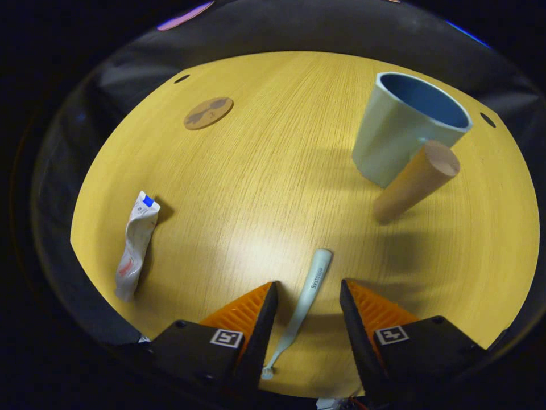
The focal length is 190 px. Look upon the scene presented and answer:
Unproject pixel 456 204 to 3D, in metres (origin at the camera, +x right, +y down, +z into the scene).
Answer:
(0.202, -0.003, 0.126)

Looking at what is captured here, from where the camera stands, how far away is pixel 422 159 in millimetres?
60

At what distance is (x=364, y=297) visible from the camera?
3.86 inches

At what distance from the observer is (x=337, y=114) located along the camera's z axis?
197mm

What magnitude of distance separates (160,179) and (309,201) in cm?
19.5

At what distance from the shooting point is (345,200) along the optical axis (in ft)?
0.513

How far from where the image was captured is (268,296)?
11.7 cm

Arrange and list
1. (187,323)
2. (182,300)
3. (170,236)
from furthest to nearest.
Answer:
(170,236) > (182,300) > (187,323)

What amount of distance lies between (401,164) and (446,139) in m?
0.045

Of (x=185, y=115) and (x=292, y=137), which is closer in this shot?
(x=292, y=137)

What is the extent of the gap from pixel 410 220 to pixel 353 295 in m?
0.098

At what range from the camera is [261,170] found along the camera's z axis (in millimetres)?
183

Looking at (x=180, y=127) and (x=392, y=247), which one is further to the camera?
(x=180, y=127)

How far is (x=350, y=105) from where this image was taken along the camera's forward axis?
201 millimetres

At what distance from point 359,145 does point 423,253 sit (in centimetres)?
13.3

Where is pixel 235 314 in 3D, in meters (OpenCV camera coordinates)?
(-0.027, 0.076, 0.094)

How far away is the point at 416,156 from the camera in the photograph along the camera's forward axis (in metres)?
0.066

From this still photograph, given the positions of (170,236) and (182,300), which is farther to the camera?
(170,236)

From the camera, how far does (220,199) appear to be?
18.0 cm

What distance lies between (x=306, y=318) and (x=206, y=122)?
29.1 cm

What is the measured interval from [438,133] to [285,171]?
139mm

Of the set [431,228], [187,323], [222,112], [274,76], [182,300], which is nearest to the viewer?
[187,323]

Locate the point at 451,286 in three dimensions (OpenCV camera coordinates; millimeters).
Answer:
(178, 97, 100)
